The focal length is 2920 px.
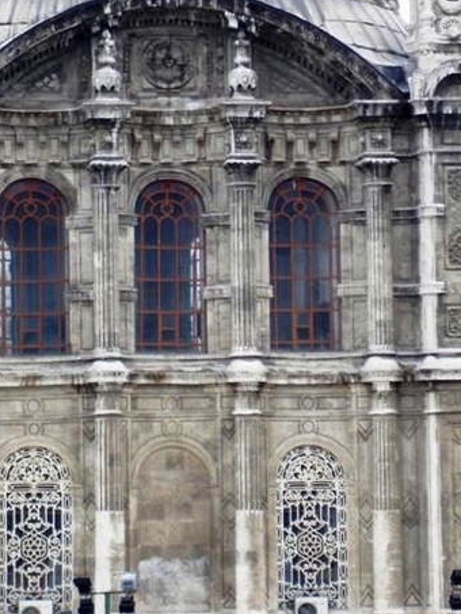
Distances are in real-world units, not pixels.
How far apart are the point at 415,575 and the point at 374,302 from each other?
535 cm

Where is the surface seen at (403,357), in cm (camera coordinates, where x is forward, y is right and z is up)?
(5723, 339, -98)

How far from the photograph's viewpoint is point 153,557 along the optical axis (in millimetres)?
56571

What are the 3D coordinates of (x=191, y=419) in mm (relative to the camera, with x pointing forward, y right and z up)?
(56864, -753, -2192)

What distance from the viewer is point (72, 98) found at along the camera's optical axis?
57.4 metres

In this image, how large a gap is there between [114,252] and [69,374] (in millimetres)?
2521

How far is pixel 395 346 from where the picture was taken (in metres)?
57.1

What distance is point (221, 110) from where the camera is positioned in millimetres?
56997

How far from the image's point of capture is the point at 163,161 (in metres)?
57.4

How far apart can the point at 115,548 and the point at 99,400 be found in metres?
2.85

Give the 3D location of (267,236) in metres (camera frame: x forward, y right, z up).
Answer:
(57.37, 0.73, 1.39)

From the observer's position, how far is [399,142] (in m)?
57.6

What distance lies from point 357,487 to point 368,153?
652 cm

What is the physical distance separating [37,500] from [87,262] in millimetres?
4740

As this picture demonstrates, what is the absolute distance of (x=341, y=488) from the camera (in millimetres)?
57155

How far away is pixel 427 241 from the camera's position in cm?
5690

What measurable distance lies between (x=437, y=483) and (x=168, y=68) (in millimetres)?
9733

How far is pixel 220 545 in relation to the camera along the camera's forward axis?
186ft
